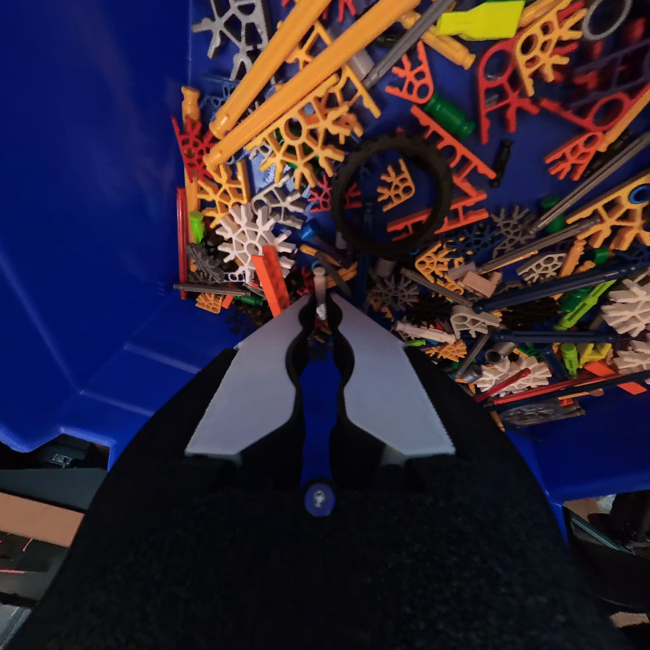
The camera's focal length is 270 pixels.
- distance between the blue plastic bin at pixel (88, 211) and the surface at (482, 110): 4.9 inches
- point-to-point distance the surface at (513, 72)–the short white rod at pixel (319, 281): 3.7 inches
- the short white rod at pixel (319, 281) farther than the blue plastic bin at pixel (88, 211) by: 1.7 inches
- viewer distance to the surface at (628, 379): 5.5 inches
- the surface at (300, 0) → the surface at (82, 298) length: 4.5 inches
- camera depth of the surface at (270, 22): 3.2 inches
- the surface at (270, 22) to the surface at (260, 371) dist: 4.1 inches
